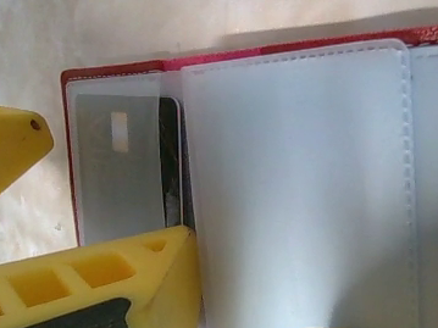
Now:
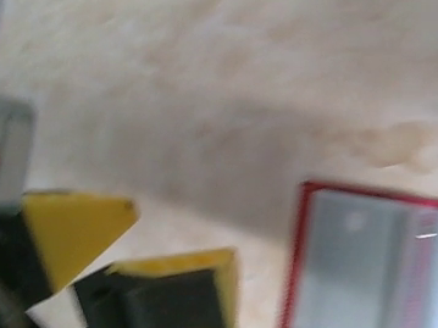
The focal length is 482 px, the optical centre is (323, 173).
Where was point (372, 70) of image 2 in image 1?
out of view
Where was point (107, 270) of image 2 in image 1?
moved
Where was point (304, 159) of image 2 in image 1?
[61, 19]
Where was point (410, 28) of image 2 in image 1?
out of view
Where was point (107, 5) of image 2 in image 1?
out of view
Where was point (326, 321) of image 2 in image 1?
hidden
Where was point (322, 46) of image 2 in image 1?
out of view
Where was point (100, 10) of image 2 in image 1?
out of view
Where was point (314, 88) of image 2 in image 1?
out of view
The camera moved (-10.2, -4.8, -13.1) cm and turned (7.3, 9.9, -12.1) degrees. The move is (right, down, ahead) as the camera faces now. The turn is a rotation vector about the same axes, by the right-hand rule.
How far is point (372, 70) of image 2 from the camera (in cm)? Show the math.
Match in image 1: out of view, so can't triangulate
Estimated depth ≈ 27.6 cm
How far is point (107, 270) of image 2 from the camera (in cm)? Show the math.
Match in image 1: it moved, so can't triangulate
Estimated depth ≈ 17.5 cm
